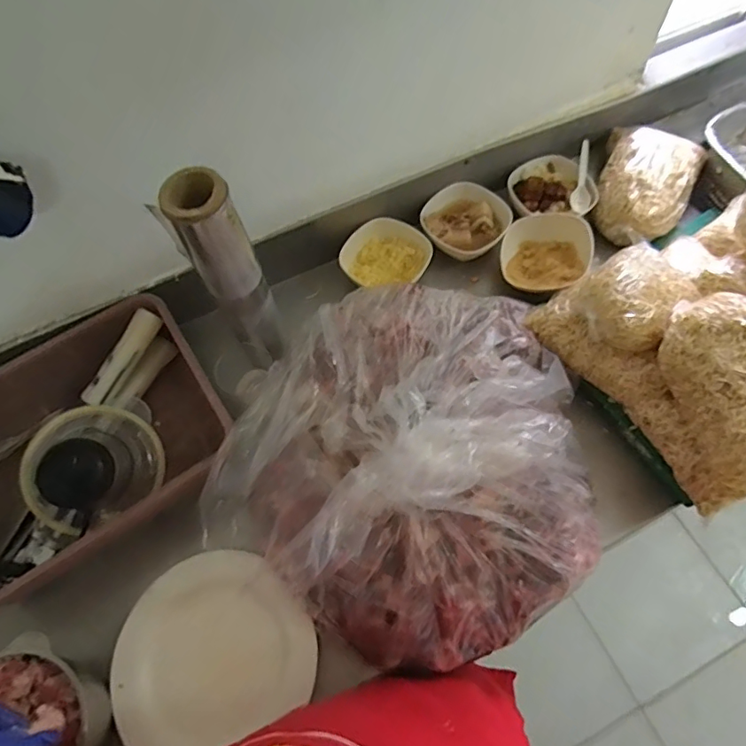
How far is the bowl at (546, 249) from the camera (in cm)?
82.1
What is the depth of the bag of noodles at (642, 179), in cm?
85.6
